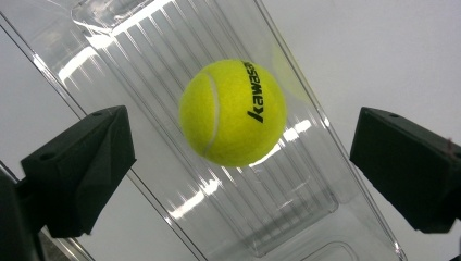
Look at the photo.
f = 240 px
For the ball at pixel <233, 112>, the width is 61 mm.
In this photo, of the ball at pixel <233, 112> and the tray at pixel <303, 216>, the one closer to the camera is the ball.
